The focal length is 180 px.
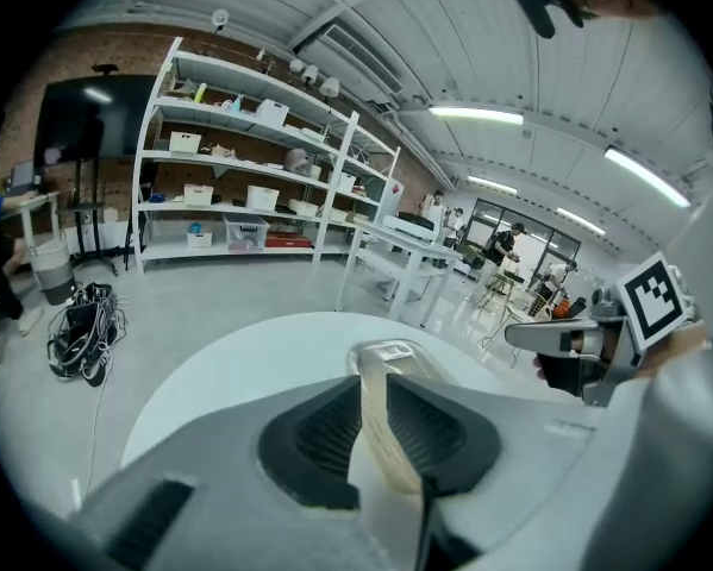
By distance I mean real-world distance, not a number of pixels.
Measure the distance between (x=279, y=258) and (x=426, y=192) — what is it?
4361mm

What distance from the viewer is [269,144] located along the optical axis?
174.1 cm

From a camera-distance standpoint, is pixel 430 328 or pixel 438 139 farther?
pixel 438 139

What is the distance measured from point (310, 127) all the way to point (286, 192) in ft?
3.058

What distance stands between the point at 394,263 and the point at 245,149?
212.5cm

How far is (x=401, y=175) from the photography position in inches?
139.59

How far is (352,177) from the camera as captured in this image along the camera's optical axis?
2.152 meters

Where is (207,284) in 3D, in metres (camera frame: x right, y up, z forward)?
(-1.244, 0.007, 1.279)

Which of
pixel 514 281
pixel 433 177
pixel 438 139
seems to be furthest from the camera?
pixel 433 177

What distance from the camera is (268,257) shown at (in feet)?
6.853

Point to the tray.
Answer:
(400, 359)

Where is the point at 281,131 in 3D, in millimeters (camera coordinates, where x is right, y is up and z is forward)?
(-727, 1454, 1335)

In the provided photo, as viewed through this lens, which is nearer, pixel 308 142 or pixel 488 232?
pixel 308 142

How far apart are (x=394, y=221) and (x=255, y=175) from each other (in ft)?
6.029

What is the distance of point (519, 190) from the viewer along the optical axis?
3248 mm

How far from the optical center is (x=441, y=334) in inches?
65.24

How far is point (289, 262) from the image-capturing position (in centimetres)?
214.0

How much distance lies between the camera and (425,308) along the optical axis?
6.791 ft
